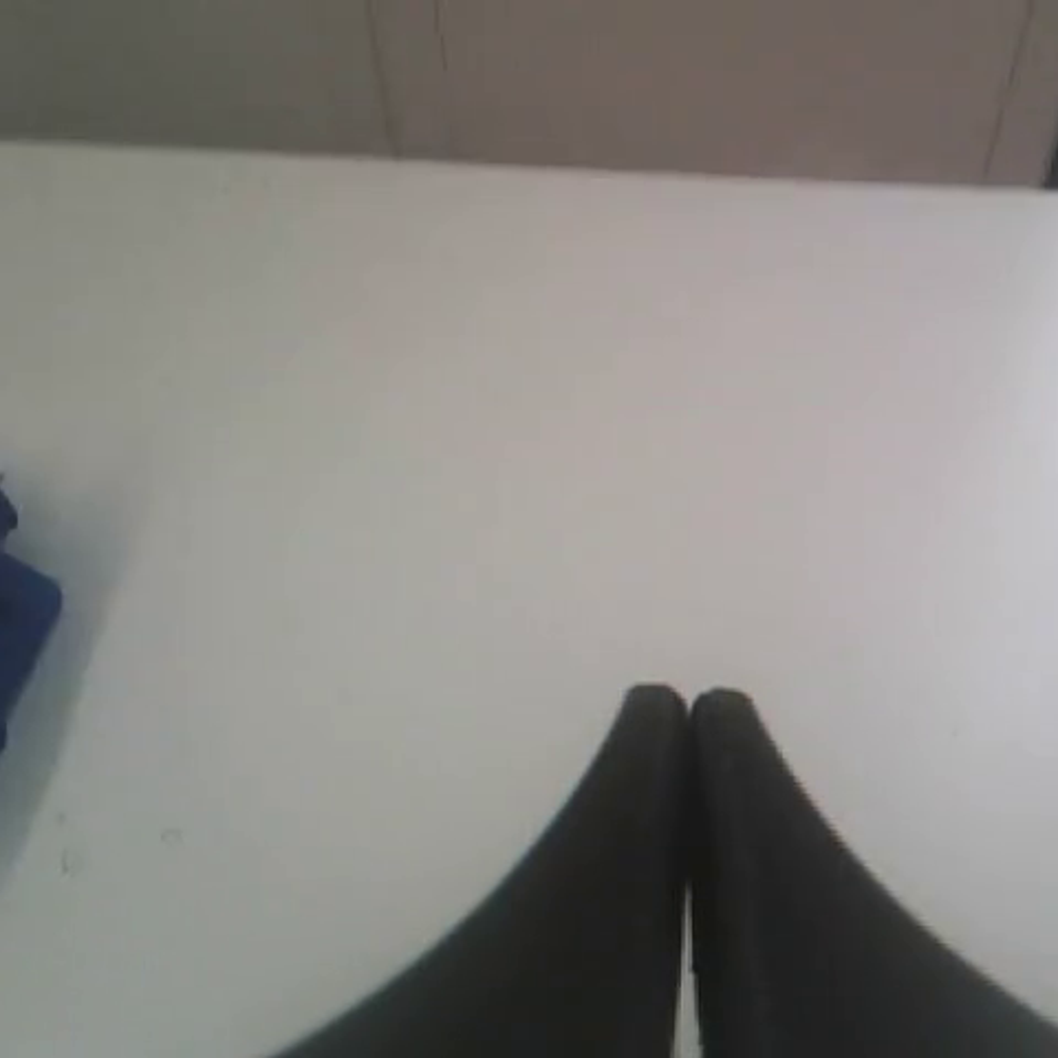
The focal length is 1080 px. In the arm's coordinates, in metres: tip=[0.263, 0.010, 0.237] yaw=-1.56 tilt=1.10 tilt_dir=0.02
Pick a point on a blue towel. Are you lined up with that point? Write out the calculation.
Blue towel: pixel (18, 596)
Where the gripper would land if lowered vertically: below the picture
Error right in the picture: about -0.243 m
Error up in the picture: about 0.183 m
Picture right, in the arm's axes = (cos(yaw), sin(yaw)) = (cos(-1.56), sin(-1.56)) = (0.011, -1.000)
Picture up, in the arm's axes = (-sin(yaw), cos(yaw)) = (1.000, 0.011)
Move = error right * picture right + error up * picture up = -0.243 * (0.011, -1.000) + 0.183 * (1.000, 0.011) = (0.180, 0.245) m
Target = tip + move = (0.263, 0.010) + (0.180, 0.245) = (0.443, 0.255) m
Distance to move = sqrt(0.180^2 + 0.245^2) = 0.304 m
Lined up (within 0.02 m)? 0.304 >= 0.02, so no
